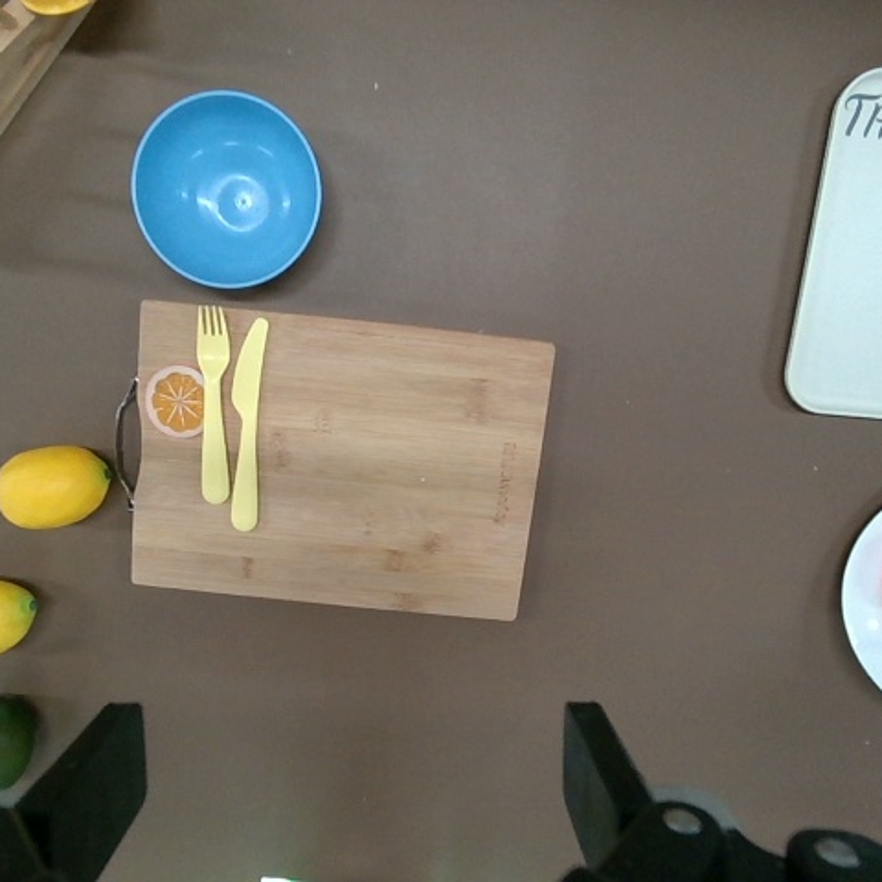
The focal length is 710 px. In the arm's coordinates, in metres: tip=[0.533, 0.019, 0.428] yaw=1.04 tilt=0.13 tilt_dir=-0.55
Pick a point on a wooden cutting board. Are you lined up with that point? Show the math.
Wooden cutting board: at (401, 432)
Where the gripper would land: (389, 410)
Error right in the image: about 0.009 m
Error up in the image: about -0.018 m
Image right, in the arm's axes = (cos(yaw), sin(yaw)) = (cos(1.04), sin(1.04)) = (0.506, 0.862)
Image up, in the arm's axes = (-sin(yaw), cos(yaw)) = (-0.862, 0.506)
Move = error right * image right + error up * image up = 0.009 * (0.506, 0.862) + (-0.018) * (-0.862, 0.506) = (0.020, -0.001) m
Goal = tip + move = (0.533, 0.019) + (0.020, -0.001) = (0.553, 0.018) m
Distance to move = sqrt(0.020^2 + (-0.001)^2) = 0.02002 m
Lined up (within 0.02 m)? 0.02002 >= 0.02, so no
